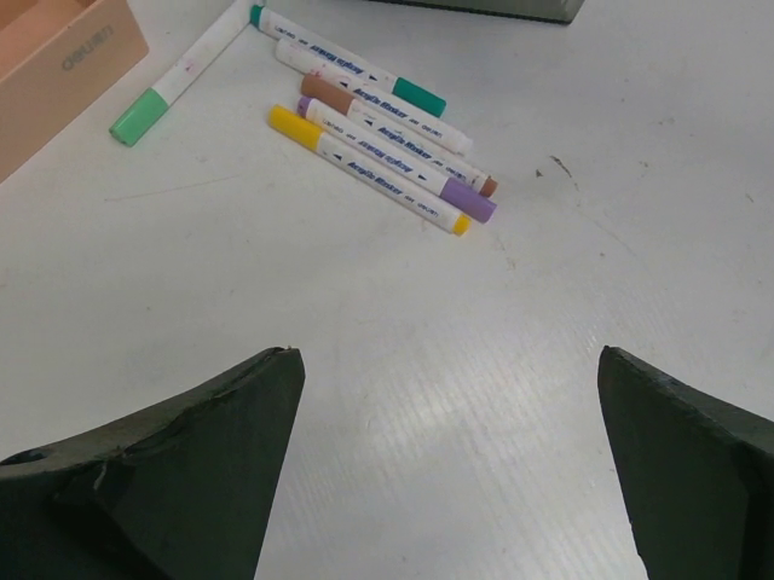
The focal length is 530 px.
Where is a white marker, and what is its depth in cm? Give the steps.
Position in the image: (293, 54)
Opposite edges: (277, 46), (469, 148)
Span in pixels = √((469 - 277)² + (148 - 46)²) = 217 px
True span ≈ 12.2 cm
Distance from the camera = focal length × true span / span in pixels = 530 × 12.2 / 217 = 29.8 cm
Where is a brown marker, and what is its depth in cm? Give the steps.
Position in the image: (318, 90)
Opposite edges: (303, 80), (495, 189)
Span in pixels = √((495 - 303)² + (189 - 80)²) = 221 px
True span ≈ 12.2 cm
Distance from the camera = focal length × true span / span in pixels = 530 × 12.2 / 221 = 29.3 cm
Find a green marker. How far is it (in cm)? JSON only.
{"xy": [279, 24], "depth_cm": 29.8}
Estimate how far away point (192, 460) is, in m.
0.089
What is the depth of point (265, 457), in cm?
12.3
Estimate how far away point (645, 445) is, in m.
0.113
